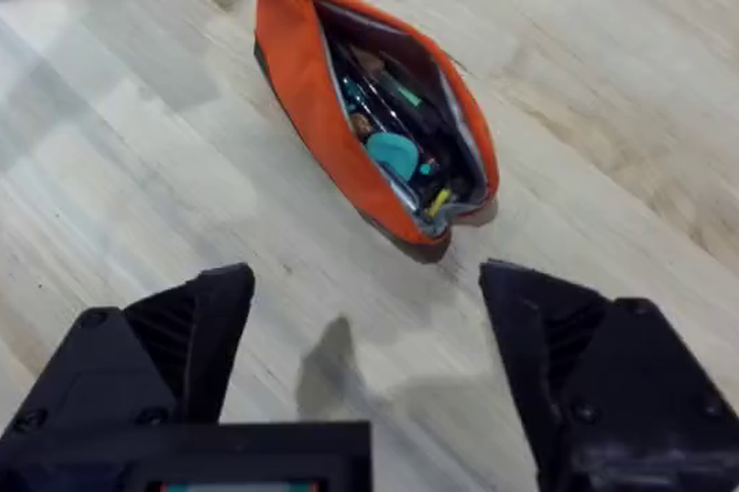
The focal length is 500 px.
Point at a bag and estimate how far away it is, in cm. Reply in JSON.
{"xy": [378, 115], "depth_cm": 35.8}
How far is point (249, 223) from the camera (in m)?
0.39
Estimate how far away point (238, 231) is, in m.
0.39
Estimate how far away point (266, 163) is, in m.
0.40
